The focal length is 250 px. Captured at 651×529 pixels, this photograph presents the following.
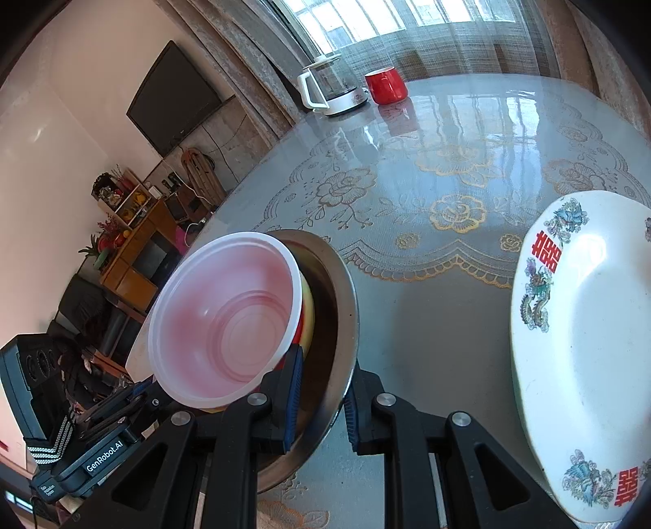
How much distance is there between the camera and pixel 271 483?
0.08 metres

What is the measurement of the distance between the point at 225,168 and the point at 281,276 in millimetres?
1820

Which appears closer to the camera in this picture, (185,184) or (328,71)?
(328,71)

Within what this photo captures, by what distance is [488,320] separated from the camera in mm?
138

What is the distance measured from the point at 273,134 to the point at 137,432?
1407 mm

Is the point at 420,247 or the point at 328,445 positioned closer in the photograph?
the point at 328,445

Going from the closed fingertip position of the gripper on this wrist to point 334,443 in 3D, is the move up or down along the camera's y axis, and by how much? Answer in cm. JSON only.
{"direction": "down", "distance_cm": 6.8}

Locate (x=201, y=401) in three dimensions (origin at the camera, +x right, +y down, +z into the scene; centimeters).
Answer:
(-6.2, 6.1, 10.9)

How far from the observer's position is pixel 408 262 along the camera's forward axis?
0.20m

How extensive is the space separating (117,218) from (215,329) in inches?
118.64

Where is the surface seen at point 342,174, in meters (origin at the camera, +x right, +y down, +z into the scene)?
(0.032, -0.160, 0.339)

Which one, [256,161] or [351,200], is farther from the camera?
[256,161]

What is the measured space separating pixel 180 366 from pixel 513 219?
0.29 meters

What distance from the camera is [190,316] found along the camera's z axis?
0.546ft

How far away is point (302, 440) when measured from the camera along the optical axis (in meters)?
0.09

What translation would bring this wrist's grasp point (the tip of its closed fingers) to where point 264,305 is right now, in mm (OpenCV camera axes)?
(-40, -22, 40)

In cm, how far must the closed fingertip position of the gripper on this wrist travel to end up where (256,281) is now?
7.2

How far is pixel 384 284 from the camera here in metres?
0.20

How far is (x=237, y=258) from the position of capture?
168 mm

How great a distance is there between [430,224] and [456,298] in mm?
82

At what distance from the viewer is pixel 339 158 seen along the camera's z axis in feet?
1.24

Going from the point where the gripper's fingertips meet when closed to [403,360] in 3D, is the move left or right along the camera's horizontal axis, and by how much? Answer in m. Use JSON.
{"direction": "right", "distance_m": 0.053}

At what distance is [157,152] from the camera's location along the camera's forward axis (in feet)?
5.57

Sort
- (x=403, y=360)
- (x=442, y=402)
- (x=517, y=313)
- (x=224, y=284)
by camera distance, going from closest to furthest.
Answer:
(x=517, y=313) < (x=442, y=402) < (x=403, y=360) < (x=224, y=284)

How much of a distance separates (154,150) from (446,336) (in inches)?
101.05

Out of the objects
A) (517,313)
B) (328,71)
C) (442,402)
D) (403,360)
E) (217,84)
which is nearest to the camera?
(517,313)

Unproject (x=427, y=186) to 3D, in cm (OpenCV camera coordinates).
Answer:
(11.6, -10.6, 24.0)
